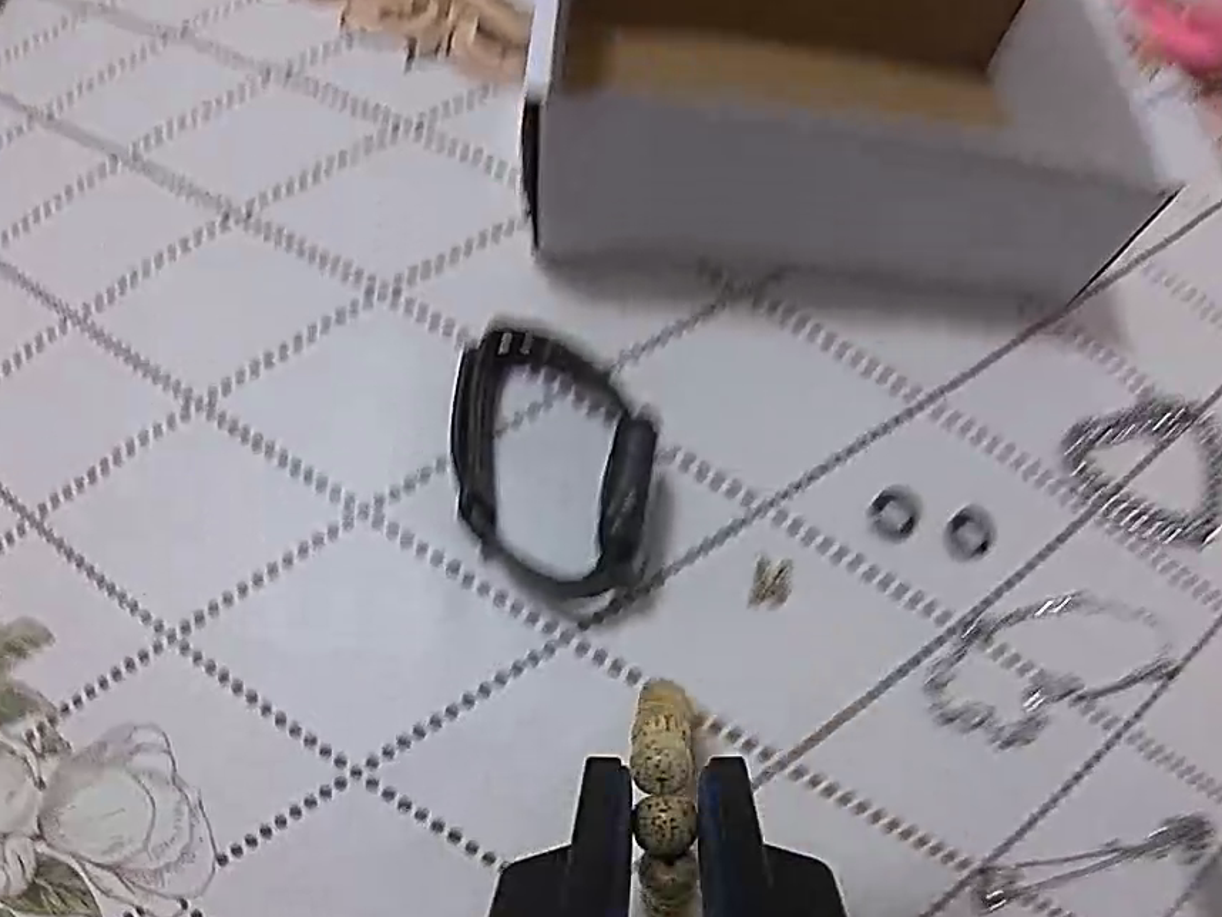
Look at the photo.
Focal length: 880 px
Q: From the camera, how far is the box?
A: 30.5 cm
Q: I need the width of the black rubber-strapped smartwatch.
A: 5.9 cm
